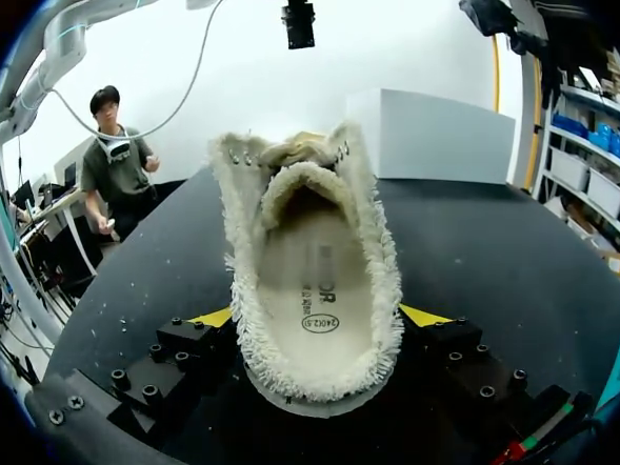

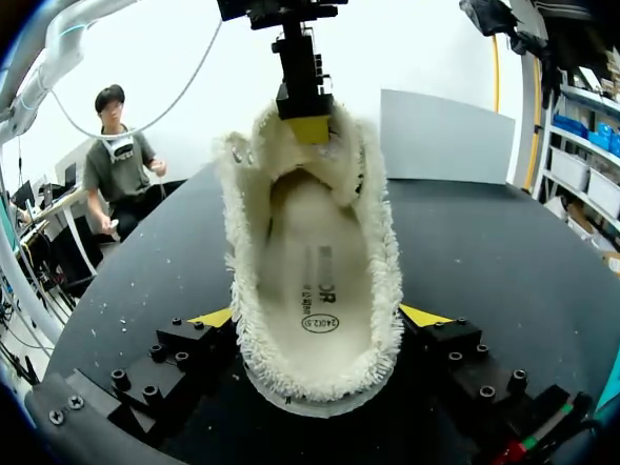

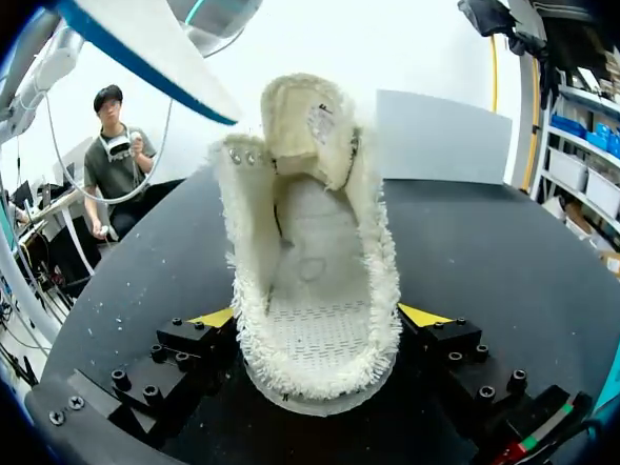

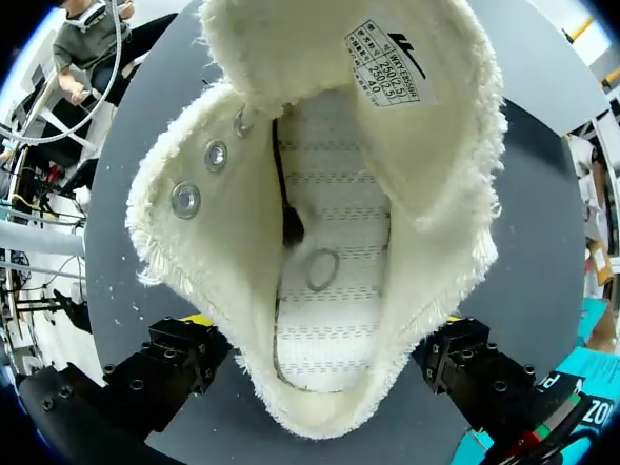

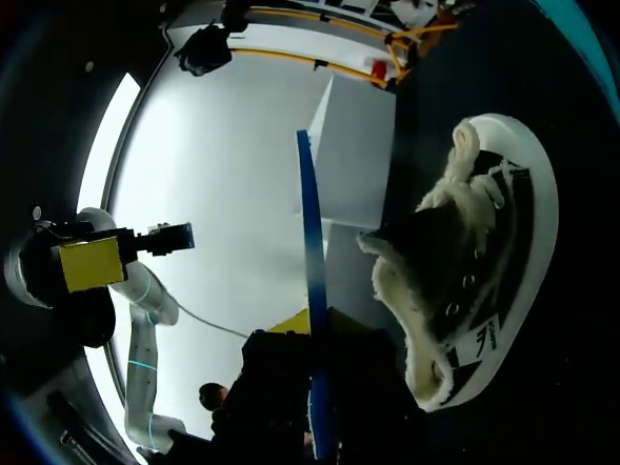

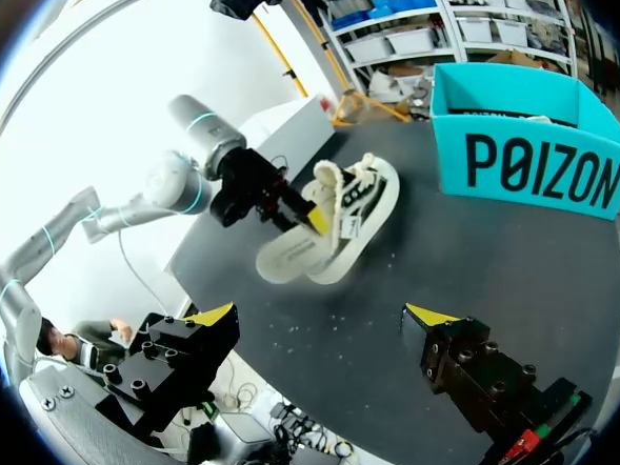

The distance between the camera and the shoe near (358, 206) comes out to 33.5 cm.
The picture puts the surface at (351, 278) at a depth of 34.0 cm.
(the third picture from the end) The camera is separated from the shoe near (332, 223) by 14.2 cm.
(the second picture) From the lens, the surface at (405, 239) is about 18.8 cm away.
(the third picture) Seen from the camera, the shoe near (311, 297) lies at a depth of 12.5 cm.
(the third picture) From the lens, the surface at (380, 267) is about 8.7 cm away.
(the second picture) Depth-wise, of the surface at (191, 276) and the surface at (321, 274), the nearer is the surface at (321, 274).
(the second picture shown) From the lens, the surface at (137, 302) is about 13.5 cm away.
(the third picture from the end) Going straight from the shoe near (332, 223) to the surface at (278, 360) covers 9.4 cm.
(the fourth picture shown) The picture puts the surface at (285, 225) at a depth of 13.8 cm.
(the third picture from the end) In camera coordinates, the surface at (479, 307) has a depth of 13.2 cm.
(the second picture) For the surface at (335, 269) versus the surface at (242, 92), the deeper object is the surface at (242, 92).
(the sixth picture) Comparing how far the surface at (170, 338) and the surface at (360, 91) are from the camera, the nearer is the surface at (170, 338).
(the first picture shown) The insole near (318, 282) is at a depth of 11.9 cm.
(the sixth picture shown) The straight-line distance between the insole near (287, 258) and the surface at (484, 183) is 32.6 cm.
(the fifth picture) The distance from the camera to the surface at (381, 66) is 164.6 cm.
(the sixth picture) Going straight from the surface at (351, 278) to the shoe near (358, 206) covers 11.2 cm.
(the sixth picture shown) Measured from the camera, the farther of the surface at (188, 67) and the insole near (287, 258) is the surface at (188, 67).
